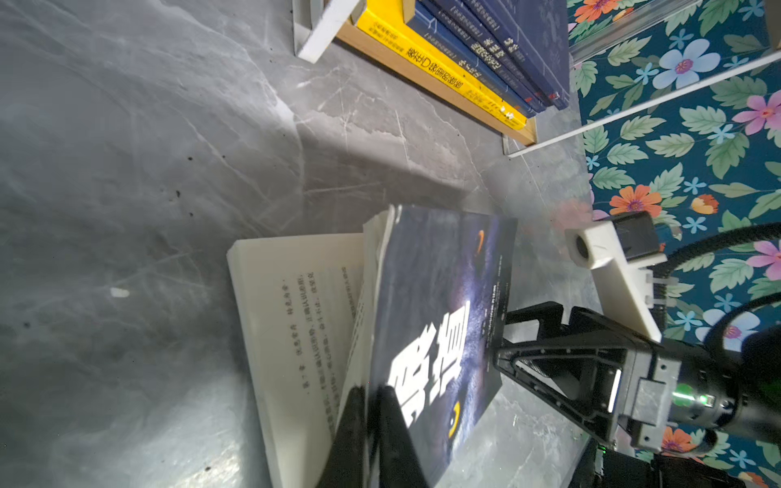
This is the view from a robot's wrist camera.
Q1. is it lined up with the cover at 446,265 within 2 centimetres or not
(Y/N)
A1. N

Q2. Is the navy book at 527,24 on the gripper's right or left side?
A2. Right

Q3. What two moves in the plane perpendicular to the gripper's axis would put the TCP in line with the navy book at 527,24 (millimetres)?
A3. 104 millimetres right; 131 millimetres up

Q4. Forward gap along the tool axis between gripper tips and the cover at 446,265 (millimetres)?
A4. About 53 millimetres

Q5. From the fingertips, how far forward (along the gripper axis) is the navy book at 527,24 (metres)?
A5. About 0.172 metres

